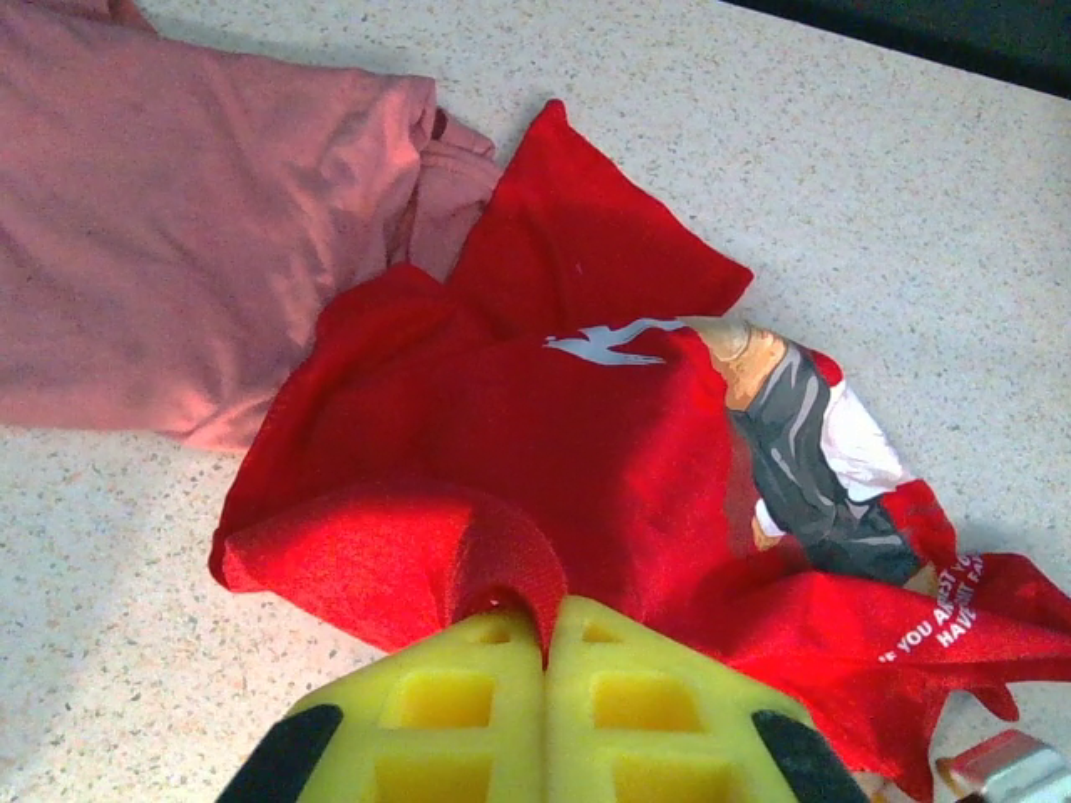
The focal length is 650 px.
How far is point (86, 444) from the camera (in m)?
0.321
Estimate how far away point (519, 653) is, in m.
0.073
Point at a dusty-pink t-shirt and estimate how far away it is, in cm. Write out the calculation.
Pixel: (184, 218)
Edge pixels: (202, 448), (255, 55)
Size in pixels = √((255 − 202)² + (448 − 55)²) = 397 px
Actual size ≈ 20.7 cm
Distance from the camera = focal length × actual size / size in pixels = 650 × 20.7 / 397 = 33.9 cm
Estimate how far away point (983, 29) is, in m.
0.477
